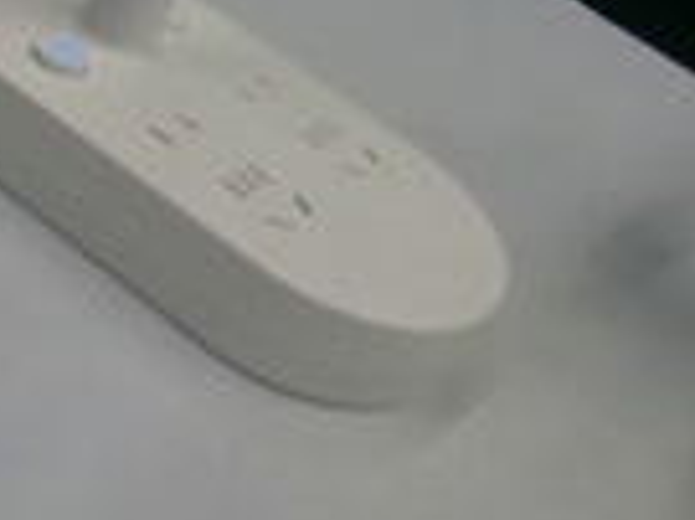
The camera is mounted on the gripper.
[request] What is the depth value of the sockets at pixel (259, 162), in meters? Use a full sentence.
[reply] The sockets at pixel (259, 162) sits 0.307 m from the camera.
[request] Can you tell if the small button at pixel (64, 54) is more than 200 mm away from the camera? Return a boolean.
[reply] true
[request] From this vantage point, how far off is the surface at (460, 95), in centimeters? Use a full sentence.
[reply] In camera coordinates, the surface at (460, 95) has a depth of 47.8 cm.
